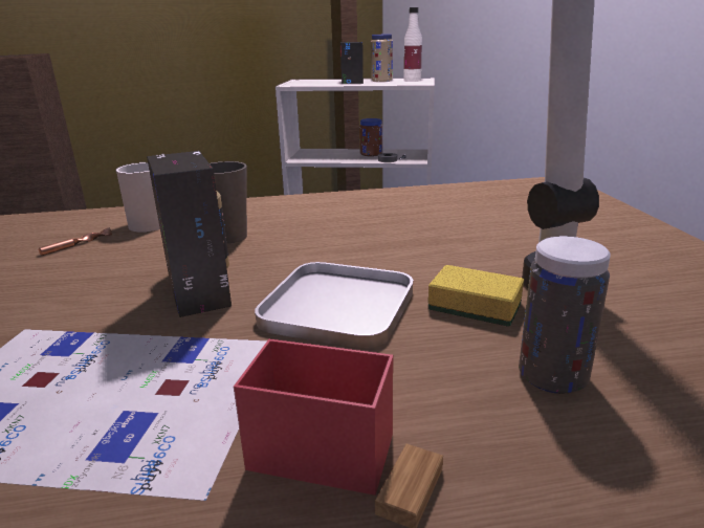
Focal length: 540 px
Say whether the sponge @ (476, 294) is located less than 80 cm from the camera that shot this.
Yes
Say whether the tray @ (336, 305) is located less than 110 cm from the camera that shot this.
Yes
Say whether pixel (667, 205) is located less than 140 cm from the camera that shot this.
No
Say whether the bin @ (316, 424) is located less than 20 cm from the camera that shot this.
No
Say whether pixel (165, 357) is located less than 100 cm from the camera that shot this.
Yes
